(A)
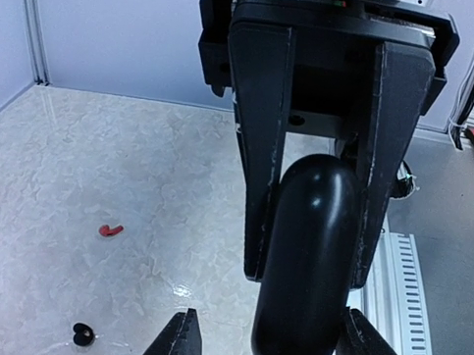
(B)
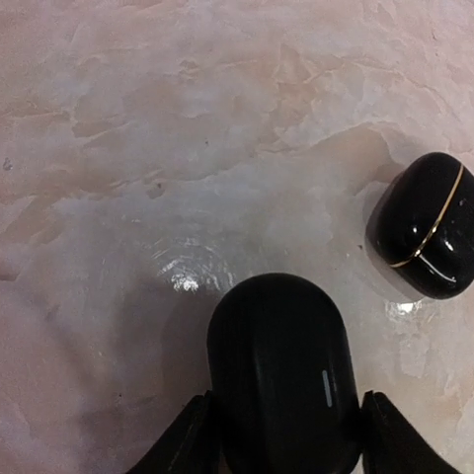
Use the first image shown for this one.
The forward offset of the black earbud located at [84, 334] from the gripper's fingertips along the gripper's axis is 124 millimeters.
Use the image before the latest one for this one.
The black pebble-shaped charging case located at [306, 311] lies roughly 24 millimeters from the fingertips.
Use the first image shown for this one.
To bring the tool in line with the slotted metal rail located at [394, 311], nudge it right.
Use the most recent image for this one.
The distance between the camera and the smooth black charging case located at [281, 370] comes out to 80 millimeters.
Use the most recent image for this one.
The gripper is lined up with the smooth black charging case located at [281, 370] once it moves 2 millimeters left and 23 millimeters up.
